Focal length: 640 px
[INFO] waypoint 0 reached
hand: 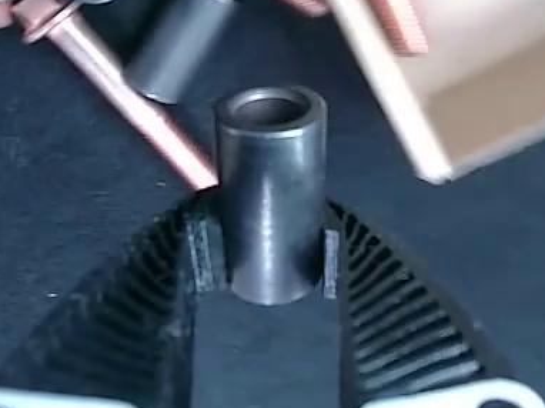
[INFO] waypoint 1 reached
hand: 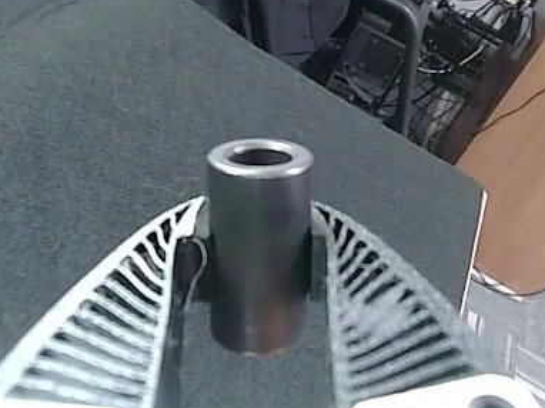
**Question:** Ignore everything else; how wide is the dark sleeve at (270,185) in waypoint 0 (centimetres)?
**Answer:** about 1.9 cm

